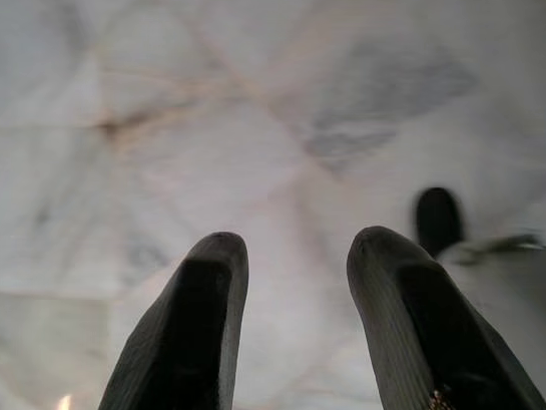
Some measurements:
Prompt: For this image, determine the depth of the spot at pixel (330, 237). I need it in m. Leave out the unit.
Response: 0.647

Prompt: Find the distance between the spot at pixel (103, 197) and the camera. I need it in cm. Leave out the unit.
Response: 76.5

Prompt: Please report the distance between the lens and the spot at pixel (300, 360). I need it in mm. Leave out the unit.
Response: 665

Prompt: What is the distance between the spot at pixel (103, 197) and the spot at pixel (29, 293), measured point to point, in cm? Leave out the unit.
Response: 25.9

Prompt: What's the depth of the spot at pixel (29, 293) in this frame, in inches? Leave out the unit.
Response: 31.7

